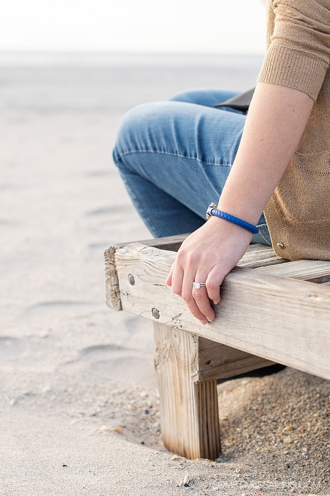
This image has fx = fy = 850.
what's the gap in depth from the blue bracelet at (229, 218) to the blue denim jeans at (179, 158)
Use metres.
0.35
what's the gap in depth from the ribbed cuff at (293, 69) to point (310, 422)
Use metres.
0.39
what's the gap in depth from point (273, 59) to point (258, 394)
Use metres.
0.51
What's the camera depth reading for point (316, 142), in metres?
1.21
